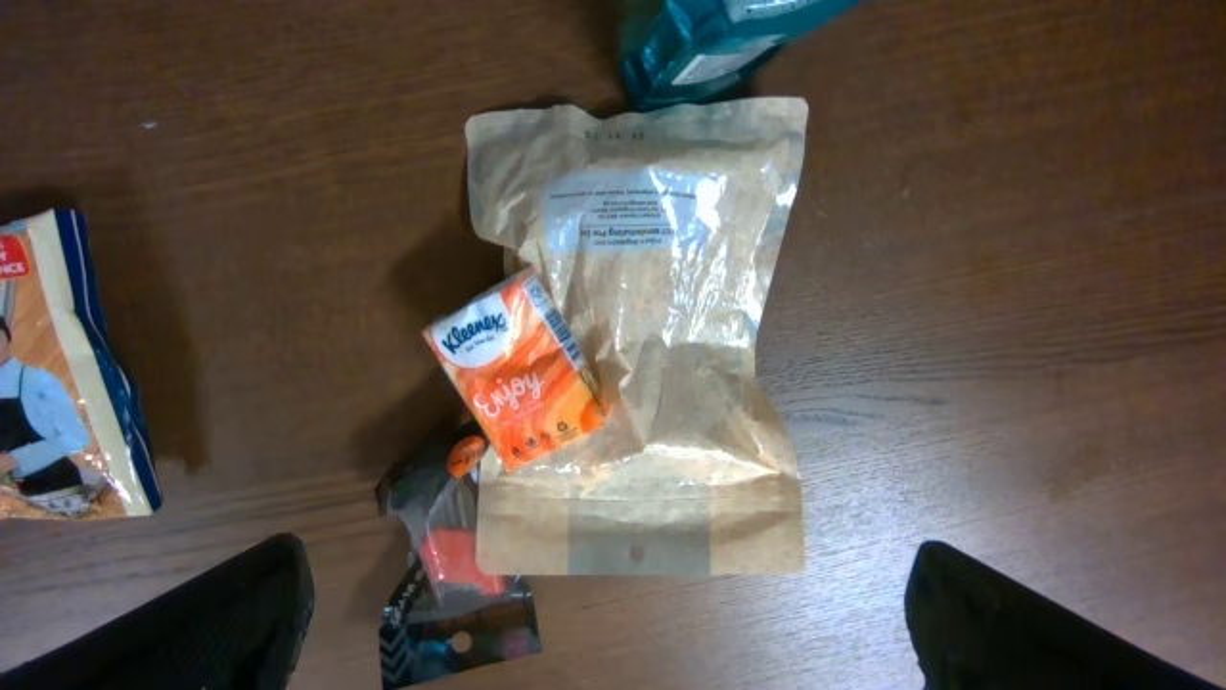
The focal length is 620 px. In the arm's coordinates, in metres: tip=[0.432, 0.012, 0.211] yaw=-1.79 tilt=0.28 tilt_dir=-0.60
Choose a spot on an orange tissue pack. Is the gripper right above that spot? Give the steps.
Orange tissue pack: pixel (504, 345)
Spot straight below the gripper: (565, 358)
Gap right in the image ≈ -0.026 m
Gap up in the image ≈ 0.006 m
Image right, in the arm's axes = (cos(yaw), sin(yaw)) = (cos(-1.79), sin(-1.79)) = (-0.217, -0.976)
Image up, in the arm's axes = (-sin(yaw), cos(yaw)) = (0.976, -0.217)
Move = gap right × image right + gap up × image up = -0.026 × (-0.217, -0.976) + 0.006 × (0.976, -0.217) = (0.011, 0.024) m
Goal = tip + move = (0.432, 0.012) + (0.011, 0.024) = (0.443, 0.036) m
Length of the move = √(0.011² + 0.024²) = 0.026 m
Lined up (within 0.02 m)? 0.026 ≥ 0.02, so no
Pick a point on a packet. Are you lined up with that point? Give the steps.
Packet: pixel (636, 202)
Spot straight below the gripper: (565, 358)
Gap right in the image ≈ 0.030 m
Gap up in the image ≈ 0.065 m
Image right, in the arm's axes = (cos(yaw), sin(yaw)) = (cos(-1.79), sin(-1.79)) = (-0.217, -0.976)
Image up, in the arm's axes = (-sin(yaw), cos(yaw)) = (0.976, -0.217)
Move = gap right × image right + gap up × image up = 0.030 × (-0.217, -0.976) + 0.065 × (0.976, -0.217) = (0.057, -0.043) m
Goal = tip + move = (0.432, 0.012) + (0.057, -0.043) = (0.489, -0.031) m
Length of the move = √(0.057² + (-0.043)²) = 0.071 m
Lined up (within 0.02 m)? 0.071 ≥ 0.02, so no
